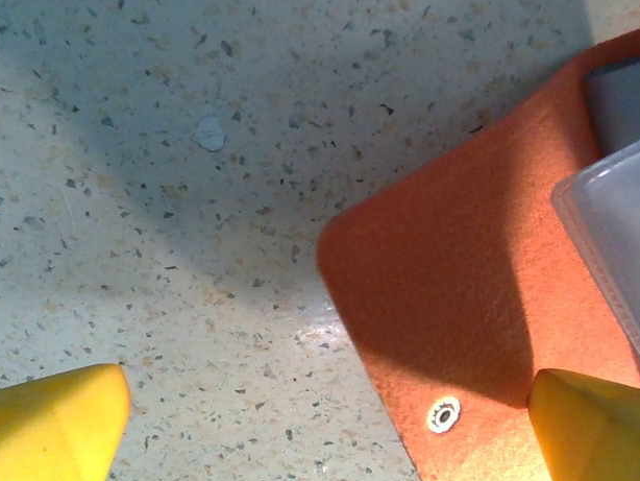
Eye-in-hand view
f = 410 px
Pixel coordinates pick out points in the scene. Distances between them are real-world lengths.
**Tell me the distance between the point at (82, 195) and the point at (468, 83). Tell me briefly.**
The distance is about 10 centimeters.

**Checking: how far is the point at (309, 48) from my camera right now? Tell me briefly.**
9 centimeters or so.

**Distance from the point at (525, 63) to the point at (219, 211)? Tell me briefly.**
Straight line: 8 centimeters.

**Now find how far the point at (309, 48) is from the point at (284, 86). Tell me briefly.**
Just about 1 centimeter.

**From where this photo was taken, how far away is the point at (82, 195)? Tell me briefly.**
Estimated at 11 centimeters.

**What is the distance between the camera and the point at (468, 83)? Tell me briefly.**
About 9 centimeters from the camera.

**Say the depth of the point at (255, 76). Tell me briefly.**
9 centimeters, roughly.

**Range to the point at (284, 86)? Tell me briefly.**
9 centimeters from the camera.

